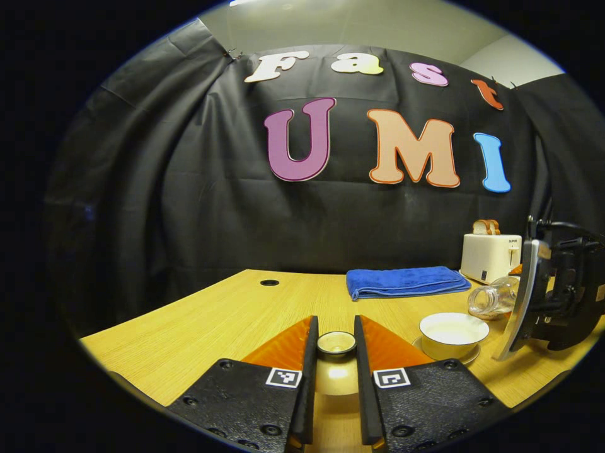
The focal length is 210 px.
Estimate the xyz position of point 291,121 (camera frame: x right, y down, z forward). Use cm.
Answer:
(-5.2, -40.2, 60.1)

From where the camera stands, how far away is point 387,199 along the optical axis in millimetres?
596

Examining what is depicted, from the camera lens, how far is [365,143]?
593 mm

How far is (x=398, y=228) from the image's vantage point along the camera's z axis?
0.594 metres

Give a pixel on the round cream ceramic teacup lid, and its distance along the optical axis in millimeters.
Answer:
(336, 343), 105 millimeters

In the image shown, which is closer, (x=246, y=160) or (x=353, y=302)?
(x=353, y=302)

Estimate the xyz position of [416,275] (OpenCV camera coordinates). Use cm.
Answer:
(32.2, 16.4, 49.7)

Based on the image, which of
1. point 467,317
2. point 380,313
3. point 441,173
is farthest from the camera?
point 441,173

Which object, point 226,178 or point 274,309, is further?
point 226,178

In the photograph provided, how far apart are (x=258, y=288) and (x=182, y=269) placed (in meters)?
0.287

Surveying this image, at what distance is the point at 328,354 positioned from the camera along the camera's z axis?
9.7cm

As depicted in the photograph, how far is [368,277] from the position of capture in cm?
51.1

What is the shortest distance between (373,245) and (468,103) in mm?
852

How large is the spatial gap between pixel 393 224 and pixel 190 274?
685 mm

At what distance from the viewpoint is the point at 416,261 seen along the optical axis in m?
0.583

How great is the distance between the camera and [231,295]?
0.420m

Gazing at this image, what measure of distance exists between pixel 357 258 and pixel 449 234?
33.8 centimetres

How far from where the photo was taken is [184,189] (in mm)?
556
